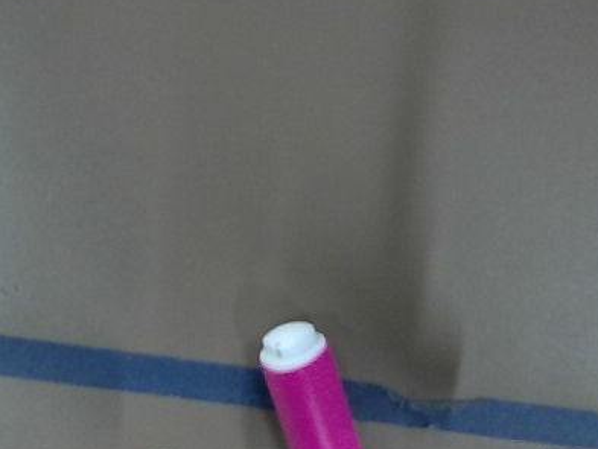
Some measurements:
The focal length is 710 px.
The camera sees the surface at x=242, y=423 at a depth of seventeen centimetres.
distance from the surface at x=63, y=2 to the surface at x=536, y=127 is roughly ten centimetres
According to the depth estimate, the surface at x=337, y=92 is fifteen centimetres from the camera.
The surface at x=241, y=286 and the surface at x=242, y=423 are three centimetres apart.
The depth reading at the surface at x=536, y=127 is fifteen centimetres.
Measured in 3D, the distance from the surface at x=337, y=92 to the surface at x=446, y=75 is two centimetres.
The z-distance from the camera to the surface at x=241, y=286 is sixteen centimetres.
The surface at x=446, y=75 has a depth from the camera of fifteen centimetres.
